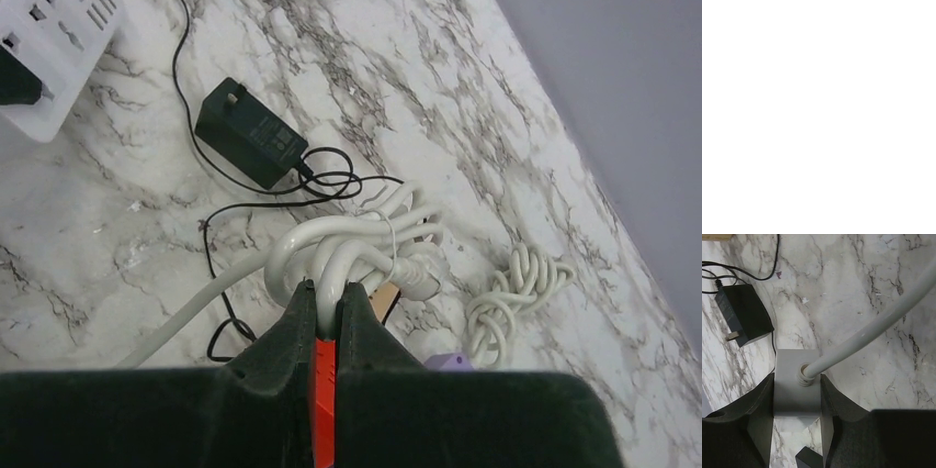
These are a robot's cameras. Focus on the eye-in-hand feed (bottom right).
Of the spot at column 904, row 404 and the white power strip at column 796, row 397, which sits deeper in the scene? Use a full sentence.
For the spot at column 904, row 404 versus the white power strip at column 796, row 397, the deeper object is the spot at column 904, row 404.
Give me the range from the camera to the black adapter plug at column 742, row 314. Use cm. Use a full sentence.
Along the camera's viewing axis, the black adapter plug at column 742, row 314 is 23.0 cm out.
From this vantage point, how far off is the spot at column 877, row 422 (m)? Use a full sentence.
The distance from the camera to the spot at column 877, row 422 is 0.036 m.
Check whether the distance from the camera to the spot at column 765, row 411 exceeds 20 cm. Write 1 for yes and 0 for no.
0
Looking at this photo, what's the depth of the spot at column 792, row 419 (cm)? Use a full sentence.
From the lens, the spot at column 792, row 419 is about 12.8 cm away.
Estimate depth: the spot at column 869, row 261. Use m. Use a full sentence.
The distance from the camera to the spot at column 869, row 261 is 0.153 m.
